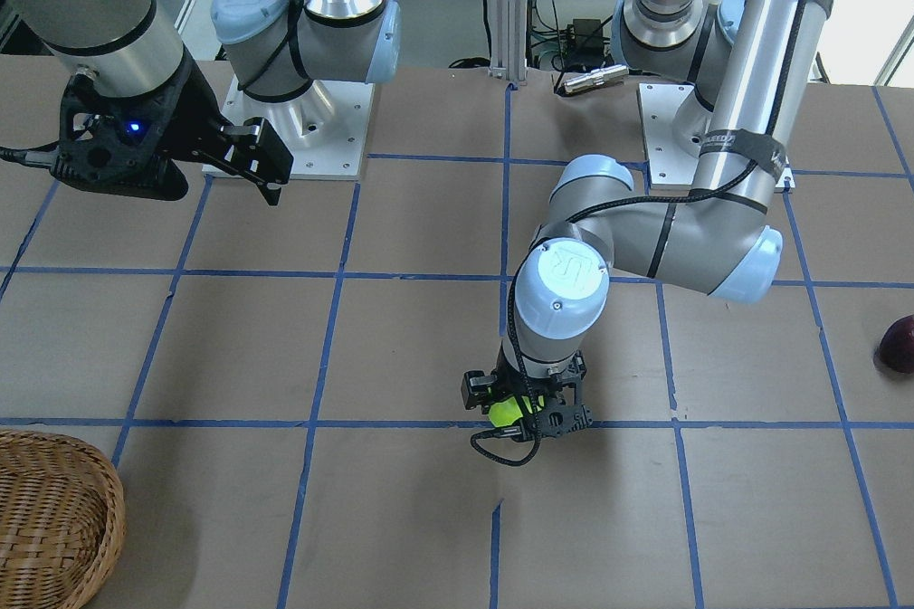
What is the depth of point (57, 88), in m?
1.14
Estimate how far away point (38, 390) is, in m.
0.84
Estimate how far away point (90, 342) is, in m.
0.89
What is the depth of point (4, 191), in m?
1.00
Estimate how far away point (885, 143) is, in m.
1.16
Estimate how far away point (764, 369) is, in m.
0.91
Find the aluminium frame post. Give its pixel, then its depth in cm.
(508, 17), 108.2 cm
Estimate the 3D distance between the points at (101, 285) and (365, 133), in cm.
47.1
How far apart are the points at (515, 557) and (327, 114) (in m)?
0.79
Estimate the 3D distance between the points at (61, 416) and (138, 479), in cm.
14.6
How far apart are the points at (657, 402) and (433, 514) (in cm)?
33.6
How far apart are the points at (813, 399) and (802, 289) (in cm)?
18.9
